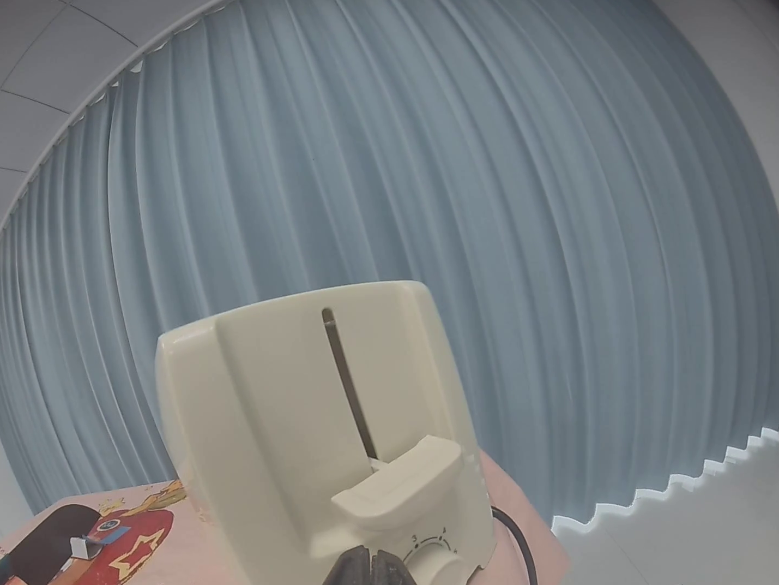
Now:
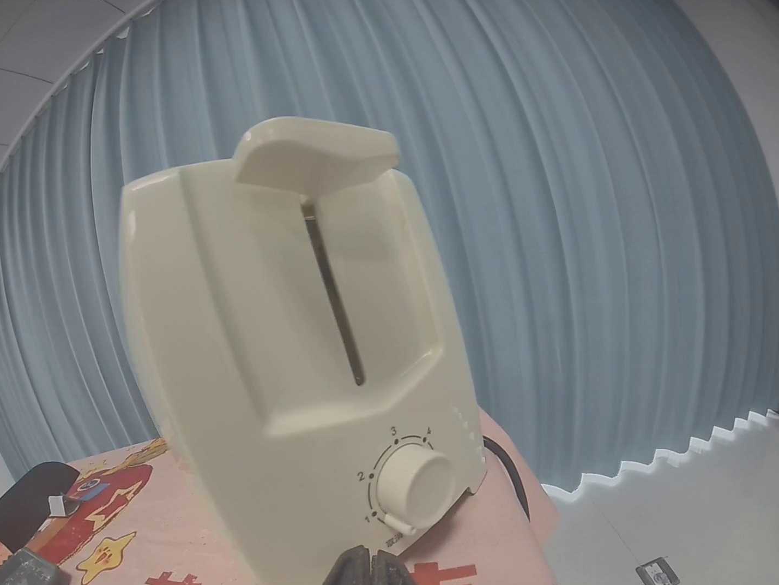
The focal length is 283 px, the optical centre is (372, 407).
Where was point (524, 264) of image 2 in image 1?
[532, 299]
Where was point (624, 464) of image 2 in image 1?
[638, 492]
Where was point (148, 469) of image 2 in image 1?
[169, 515]
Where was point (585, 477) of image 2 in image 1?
[599, 507]
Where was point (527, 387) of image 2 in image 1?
[539, 420]
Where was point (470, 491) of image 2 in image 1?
[480, 567]
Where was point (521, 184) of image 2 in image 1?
[527, 219]
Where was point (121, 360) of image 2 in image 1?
[138, 393]
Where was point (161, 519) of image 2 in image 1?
[188, 575]
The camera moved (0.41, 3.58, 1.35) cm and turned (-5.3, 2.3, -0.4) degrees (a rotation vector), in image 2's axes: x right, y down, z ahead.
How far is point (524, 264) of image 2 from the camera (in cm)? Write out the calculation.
Match in image 1: (532, 299)
Lens distortion: too large to triangulate
Depth by eye ≈ 73.8 cm
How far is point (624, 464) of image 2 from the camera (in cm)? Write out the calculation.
Match in image 1: (638, 492)
Lens distortion: too large to triangulate
Depth by eye ≈ 93.2 cm
